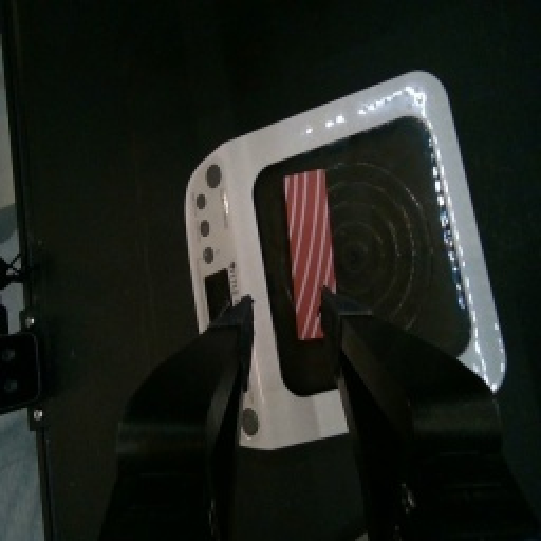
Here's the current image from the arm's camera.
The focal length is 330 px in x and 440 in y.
The estimated depth of point (203, 311) from the camera is 24 cm.
The distance between the lens and the salmon at (311, 246) is 21 cm.
The range from the camera to point (15, 163) is 30 cm.
The estimated depth of point (518, 290) from the camera is 21 cm.
